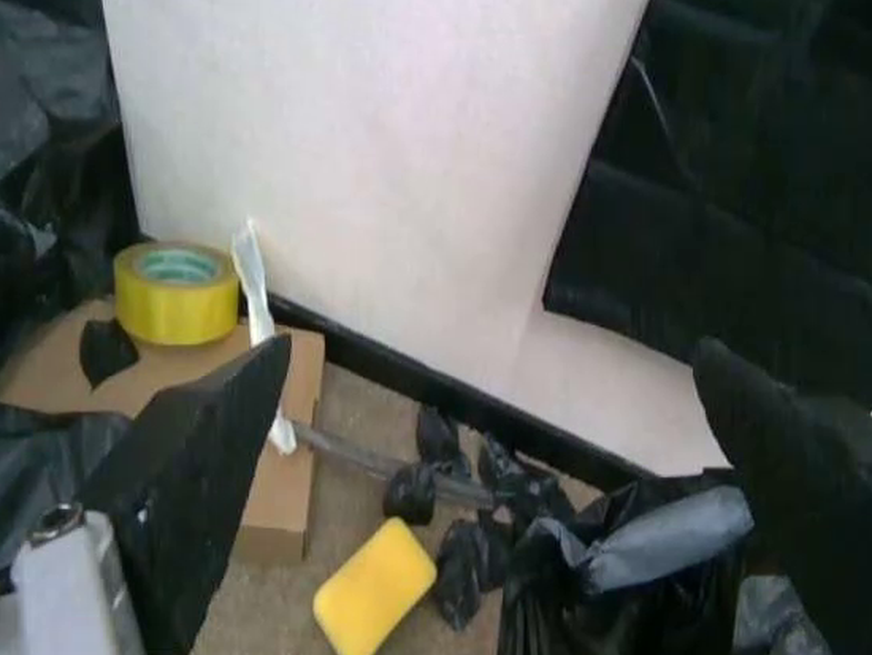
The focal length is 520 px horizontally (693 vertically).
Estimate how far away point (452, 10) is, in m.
0.413
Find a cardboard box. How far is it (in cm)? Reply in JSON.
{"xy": [42, 378], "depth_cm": 48.8}
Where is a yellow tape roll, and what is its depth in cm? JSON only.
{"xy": [175, 287], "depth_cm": 51.1}
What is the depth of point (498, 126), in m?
0.454
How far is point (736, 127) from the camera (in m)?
0.380
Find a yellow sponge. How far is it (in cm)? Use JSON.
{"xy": [362, 603], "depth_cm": 49.7}
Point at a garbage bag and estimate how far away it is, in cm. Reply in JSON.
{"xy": [766, 199], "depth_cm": 40.0}
